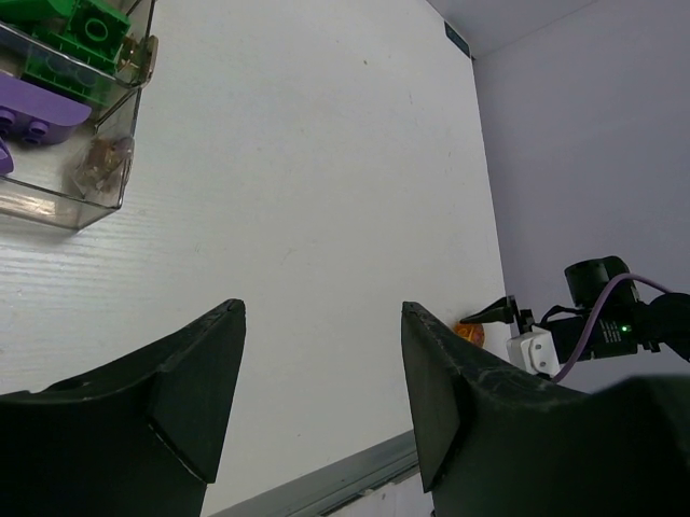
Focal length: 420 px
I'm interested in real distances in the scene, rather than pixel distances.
Question: If I drew a straight line from the spot at (621, 53) to the spot at (288, 145), how long would it be?
Answer: 69.8 centimetres

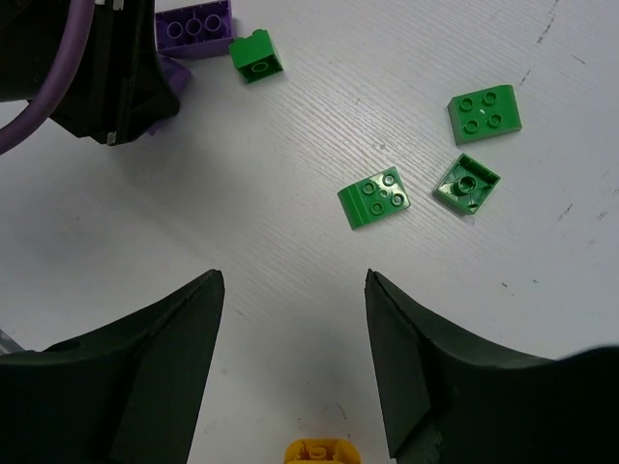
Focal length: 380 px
Question: If I drew a straight line from the spot at (560, 191) to the spot at (494, 125), how long would it be?
Answer: 7.4 centimetres

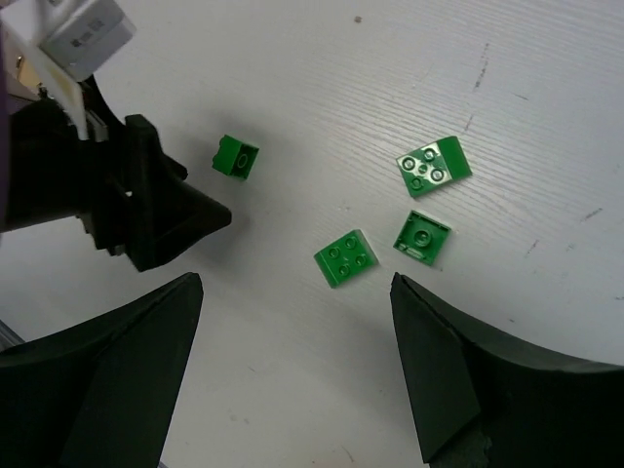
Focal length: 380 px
Question: If I drew a straight line from the spot at (219, 238) to the spot at (397, 73), how long would it be?
Answer: 21.8 centimetres

